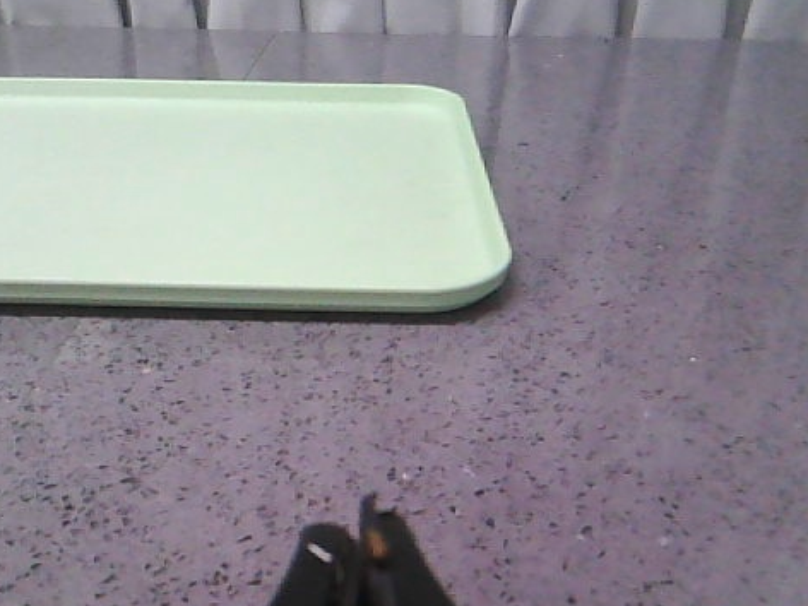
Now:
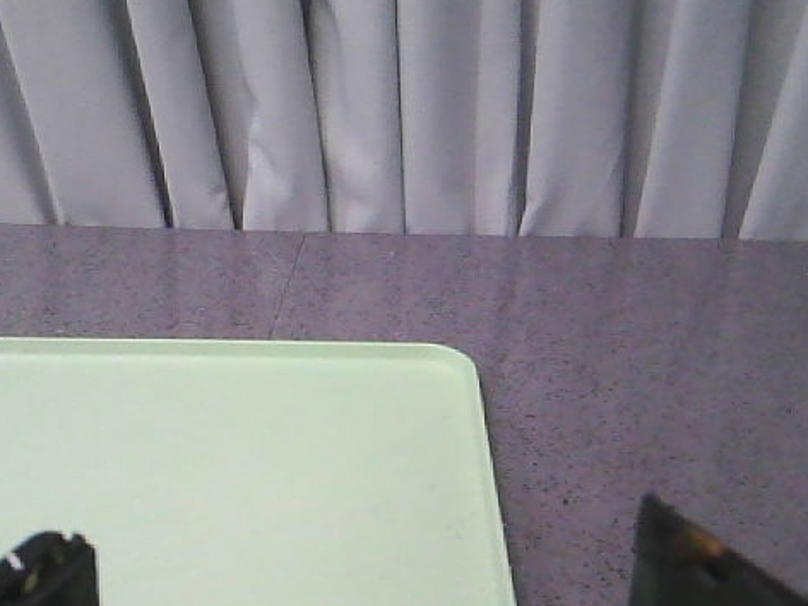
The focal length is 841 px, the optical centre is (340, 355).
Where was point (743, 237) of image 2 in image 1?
[748, 36]
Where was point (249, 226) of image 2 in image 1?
[214, 26]
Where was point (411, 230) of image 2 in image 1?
[392, 31]
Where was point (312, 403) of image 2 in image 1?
[279, 128]
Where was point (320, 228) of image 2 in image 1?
[293, 28]
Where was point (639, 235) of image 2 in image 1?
[637, 35]
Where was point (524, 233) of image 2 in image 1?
[514, 33]
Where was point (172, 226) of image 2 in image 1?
[129, 26]
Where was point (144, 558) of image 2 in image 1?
[79, 225]
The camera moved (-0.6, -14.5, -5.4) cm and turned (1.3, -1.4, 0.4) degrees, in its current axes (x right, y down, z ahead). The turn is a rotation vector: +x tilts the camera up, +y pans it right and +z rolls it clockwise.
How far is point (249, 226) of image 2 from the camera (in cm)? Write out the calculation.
Same point in image 1: (214, 26)
Lens distortion: small
Corrected for the turn = (214, 26) rotated by (-1.3, 1.4, -0.4) degrees = (234, 50)
Shift in y = 50 − 226 = -176 px
Pixels from centre = 50 − 355 = -305 px
Depth = (focal length × move down − pixels from centre × move ahead) / shift = (841 × (-14.5) − (-305) × (-5.4)) / (-176) = (-12194.5 − 1647) / (-176) = -13841.5 / (-176) = 78.6 cm
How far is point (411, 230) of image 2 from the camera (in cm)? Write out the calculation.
Same point in image 1: (392, 31)
Lens distortion: small
Corrected for the turn = (392, 31) rotated by (-1.3, 1.4, -0.4) degrees = (410, 52)
Shift in y = 52 − 230 = -178 px
Pixels from centre = 52 − 355 = -303 px
Depth = (focal length × move down − pixels from centre × move ahead) / shift = (841 × (-14.5) − (-303) × (-5.4)) / (-178) = (-12194.5 − 1636.2) / (-178) = -13830.7 / (-178) = 77.7 cm
